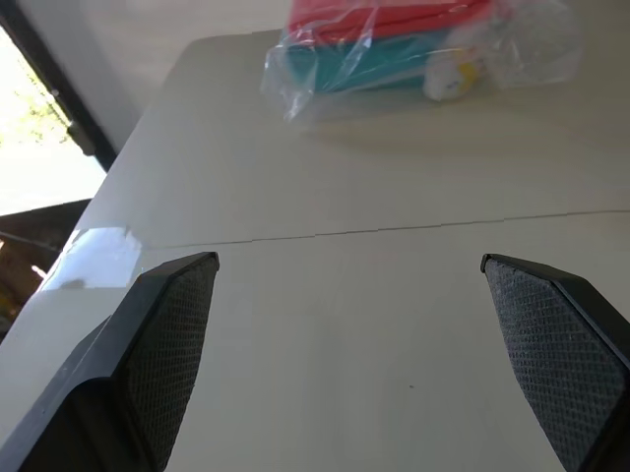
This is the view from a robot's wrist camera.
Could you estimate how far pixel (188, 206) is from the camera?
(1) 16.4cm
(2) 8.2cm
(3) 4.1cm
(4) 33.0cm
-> 4
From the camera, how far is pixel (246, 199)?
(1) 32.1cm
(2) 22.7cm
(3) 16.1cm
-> 1
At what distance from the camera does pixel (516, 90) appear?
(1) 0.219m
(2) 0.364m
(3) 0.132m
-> 2
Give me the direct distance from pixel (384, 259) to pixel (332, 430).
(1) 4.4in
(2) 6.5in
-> 1
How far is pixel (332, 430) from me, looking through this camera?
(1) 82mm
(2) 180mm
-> 2
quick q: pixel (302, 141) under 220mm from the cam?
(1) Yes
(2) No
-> 2
